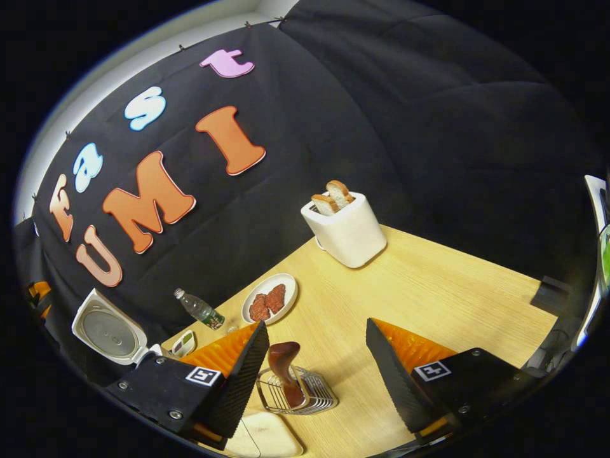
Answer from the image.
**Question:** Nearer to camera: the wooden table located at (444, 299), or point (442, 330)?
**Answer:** Point (442, 330)

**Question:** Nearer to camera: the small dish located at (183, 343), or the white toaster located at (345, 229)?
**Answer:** The white toaster

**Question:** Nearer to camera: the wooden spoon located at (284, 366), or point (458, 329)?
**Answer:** The wooden spoon located at (284, 366)

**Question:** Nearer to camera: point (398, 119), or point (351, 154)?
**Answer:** Point (398, 119)

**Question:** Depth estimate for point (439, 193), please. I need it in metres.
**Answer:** 0.66 m

